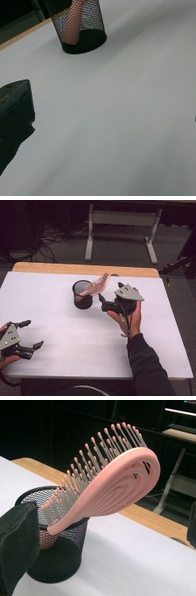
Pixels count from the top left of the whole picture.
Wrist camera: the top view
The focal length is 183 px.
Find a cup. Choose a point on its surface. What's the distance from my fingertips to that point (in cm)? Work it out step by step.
Where the fingertips would meet: pixel (118, 98), depth: about 11.2 cm
Cup: pixel (81, 20), depth: about 27.7 cm
Forward = object depth - fingertip depth = 27.7 - 11.2 = 16.5 cm
Right of the fingertips: about -4.1 cm
Down from the fingertips: about -11.7 cm
Distance = sqrt(forward^2 + right^2 + down^2) = sqrt(16.5^2 + (-4.1)^2 + (-11.7)^2) = 20.6 cm
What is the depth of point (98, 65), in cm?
27.0
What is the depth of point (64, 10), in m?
0.268
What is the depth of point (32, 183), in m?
0.153
